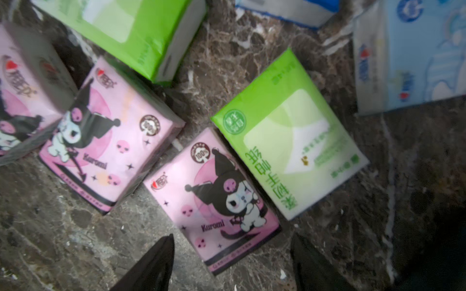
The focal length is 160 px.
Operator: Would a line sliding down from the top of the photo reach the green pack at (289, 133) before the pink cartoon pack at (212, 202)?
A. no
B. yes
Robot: B
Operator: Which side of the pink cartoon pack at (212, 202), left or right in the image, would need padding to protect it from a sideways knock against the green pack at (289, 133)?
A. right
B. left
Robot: A
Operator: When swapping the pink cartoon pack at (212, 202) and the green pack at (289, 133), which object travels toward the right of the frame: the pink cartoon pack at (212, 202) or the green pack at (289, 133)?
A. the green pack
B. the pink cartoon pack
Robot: B
